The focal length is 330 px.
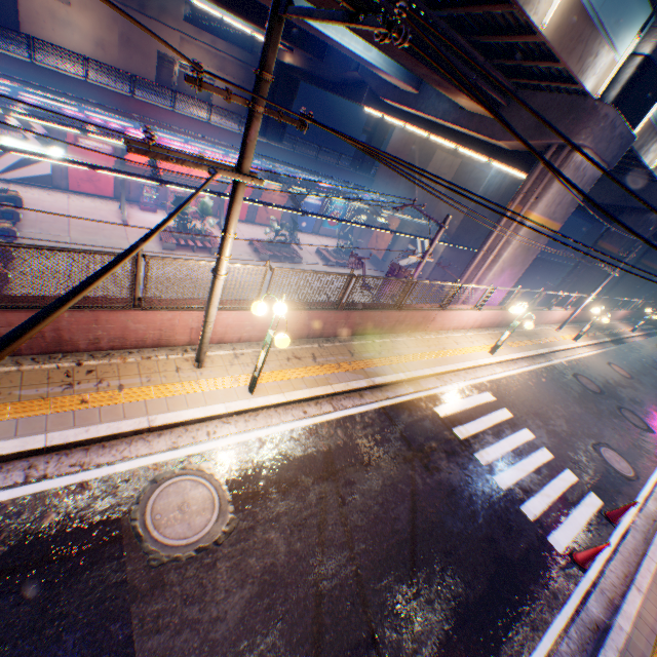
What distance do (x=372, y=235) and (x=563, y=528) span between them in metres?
31.7

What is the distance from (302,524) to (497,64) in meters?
16.9

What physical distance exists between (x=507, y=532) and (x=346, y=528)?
3837mm

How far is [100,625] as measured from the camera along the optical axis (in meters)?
3.84

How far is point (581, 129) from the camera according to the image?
41.3 ft

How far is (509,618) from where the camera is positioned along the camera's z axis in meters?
5.65

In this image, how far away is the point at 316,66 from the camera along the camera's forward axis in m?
25.8

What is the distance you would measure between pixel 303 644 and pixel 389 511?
2.61 m

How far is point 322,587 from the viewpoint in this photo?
4.98 m

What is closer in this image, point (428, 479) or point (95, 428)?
point (95, 428)

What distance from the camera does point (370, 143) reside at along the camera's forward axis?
42688 millimetres

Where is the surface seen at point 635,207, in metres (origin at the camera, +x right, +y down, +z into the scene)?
(20.24, -7.94, 21.62)

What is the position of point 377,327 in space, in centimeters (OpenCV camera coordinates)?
(163, -2, 1097)

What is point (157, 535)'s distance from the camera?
4.73 meters

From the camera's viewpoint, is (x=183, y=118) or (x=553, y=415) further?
(x=183, y=118)

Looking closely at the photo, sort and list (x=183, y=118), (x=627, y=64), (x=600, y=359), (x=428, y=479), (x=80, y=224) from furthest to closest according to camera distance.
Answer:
(x=183, y=118), (x=80, y=224), (x=600, y=359), (x=627, y=64), (x=428, y=479)

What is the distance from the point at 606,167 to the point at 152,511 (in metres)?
20.6

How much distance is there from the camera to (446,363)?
452 inches

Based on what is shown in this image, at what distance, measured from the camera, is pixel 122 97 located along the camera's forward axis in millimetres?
21422

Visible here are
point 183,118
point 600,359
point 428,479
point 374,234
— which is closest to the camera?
point 428,479

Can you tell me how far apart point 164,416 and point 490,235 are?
15.7 meters

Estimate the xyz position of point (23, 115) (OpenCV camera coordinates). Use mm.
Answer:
(-11759, -8202, 12648)

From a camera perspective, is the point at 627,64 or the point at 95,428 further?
the point at 627,64
